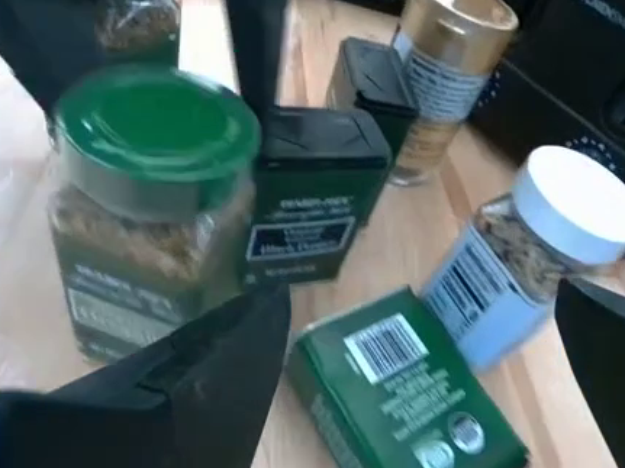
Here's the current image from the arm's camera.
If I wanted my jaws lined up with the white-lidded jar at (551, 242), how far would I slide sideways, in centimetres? Right by 4.4 cm.
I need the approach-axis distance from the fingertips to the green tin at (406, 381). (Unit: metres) Roughly 0.043 m.
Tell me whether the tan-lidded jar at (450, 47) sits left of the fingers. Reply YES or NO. NO.
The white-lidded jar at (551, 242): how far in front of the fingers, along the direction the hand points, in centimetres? Roughly 4.3 cm.
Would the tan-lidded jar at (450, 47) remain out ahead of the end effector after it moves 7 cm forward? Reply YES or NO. YES.
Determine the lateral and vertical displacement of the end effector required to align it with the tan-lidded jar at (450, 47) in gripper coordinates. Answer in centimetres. Right by 2.3 cm, then up by 5.3 cm.
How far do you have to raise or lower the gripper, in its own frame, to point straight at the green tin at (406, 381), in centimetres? Down by 5.9 cm.
